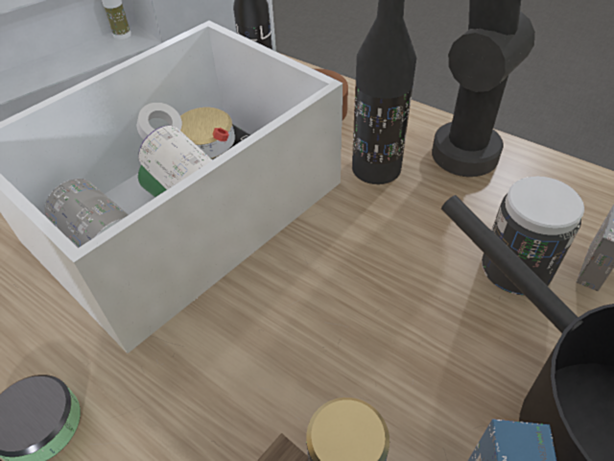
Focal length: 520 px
**Question:** The spot at (x=277, y=154) — depth, in centimeters? No need to be exact.
**Answer:** approx. 63 centimeters

**Question:** When you look at this photo, can you tell me which of the two, the can at (x=36, y=418) or the spot at (x=280, y=39), is positioned farther away from the camera that took it?
**Answer:** the spot at (x=280, y=39)

**Question:** What distance separates the jar at (x=535, y=228) from the camera, in centimeters? No need to be exact.
**Answer:** approx. 55 centimeters

**Question:** What's the range from the camera to the spot at (x=153, y=226), in centimeters? No need to be exact.
**Answer:** approx. 53 centimeters

